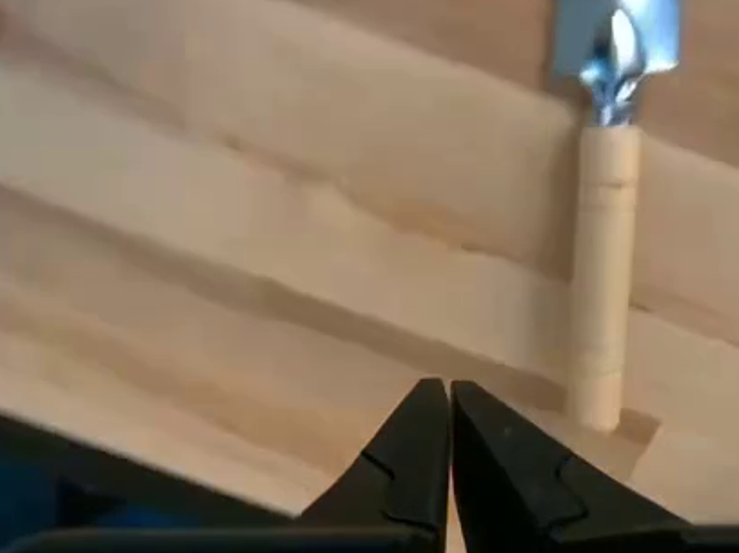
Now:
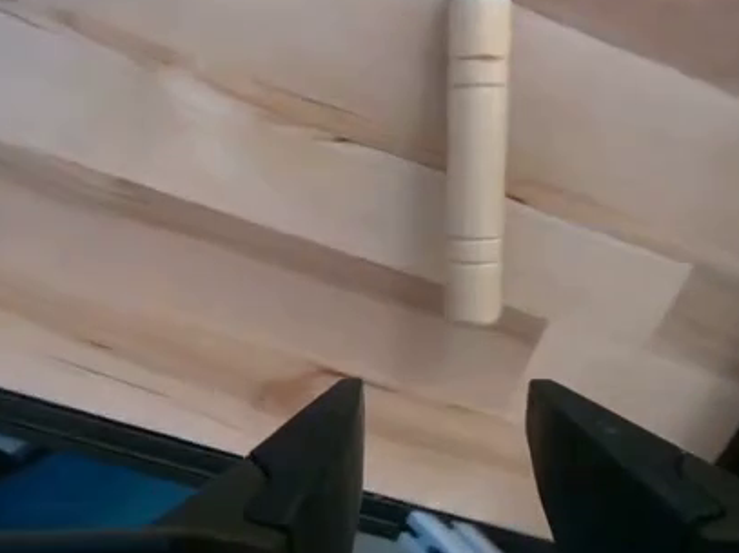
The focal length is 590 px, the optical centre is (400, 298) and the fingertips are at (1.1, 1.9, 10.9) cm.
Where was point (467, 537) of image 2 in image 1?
out of view
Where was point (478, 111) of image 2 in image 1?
[605, 231]
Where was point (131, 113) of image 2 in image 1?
[280, 222]
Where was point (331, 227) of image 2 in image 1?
[460, 330]
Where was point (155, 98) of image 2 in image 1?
[302, 211]
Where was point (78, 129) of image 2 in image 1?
[237, 235]
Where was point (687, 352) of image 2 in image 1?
out of view
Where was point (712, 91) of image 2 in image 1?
out of view
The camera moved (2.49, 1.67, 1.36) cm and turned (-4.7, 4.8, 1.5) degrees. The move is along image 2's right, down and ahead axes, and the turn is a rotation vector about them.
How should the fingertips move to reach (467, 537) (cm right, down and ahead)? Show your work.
In image 1: out of view, so can't triangulate
Depth by eye ~ 24.1 cm
Right of the camera = (x - centre x) * depth / focal length = (467 - 400) * 24.1 / 590 = 2.7 cm
Down from the camera = (y - centre y) * depth / focal length = (537 - 298) * 24.1 / 590 = 9.8 cm
From the fingertips = (right, down, depth) - fingertips = (2.7, 9.8, 24.1) - (1.1, 1.9, 10.9) = (1.6, 7.9, 13.2) cm
Would the fingertips close on that exact spot? no
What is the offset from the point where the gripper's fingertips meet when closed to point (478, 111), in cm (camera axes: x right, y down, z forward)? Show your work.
In image 1: (605, 231)
Lens distortion: small
Corrected for the turn = (605, 231) rotated by (4.7, -4.8, -1.5) degrees = (551, 179)
Shift in x = 551 - 478 = 73 px
Pixels from centre = 551 - 400 = 151 px
Depth = (focal length * move right - pixels from centre * move ahead) / shift = (590 * 2.49 - 151 * 1.36) / 73 = (1469.1 - 205.36) / 73 = 1263.74 / 73 = 17.3 cm
Right of the camera = (x - centre x) * depth / focal length = (478 - 400) * 17.3 / 590 = 2.3 cm
Down from the camera = (y - centre y) * depth / focal length = (111 - 298) * 17.3 / 590 = -5.5 cm
From the fingertips = (right, down, depth) - fingertips = (2.3, -5.5, 17.3) - (1.1, 1.9, 10.9) = (1.2, -7.4, 6.4) cm
Would the fingertips close on that exact spot? no
